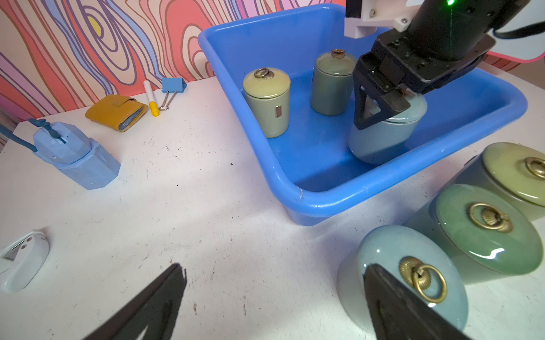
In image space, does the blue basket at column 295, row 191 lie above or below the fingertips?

Above.

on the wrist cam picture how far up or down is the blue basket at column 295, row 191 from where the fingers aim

Up: 0.4 cm.

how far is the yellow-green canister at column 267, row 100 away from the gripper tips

24.8 cm.

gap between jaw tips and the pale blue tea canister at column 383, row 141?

23.7 cm.

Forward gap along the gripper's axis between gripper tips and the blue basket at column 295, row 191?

6.4 cm.

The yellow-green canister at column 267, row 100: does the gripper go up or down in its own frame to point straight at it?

Up.

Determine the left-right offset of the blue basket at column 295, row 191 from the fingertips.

Right: 1.7 cm.

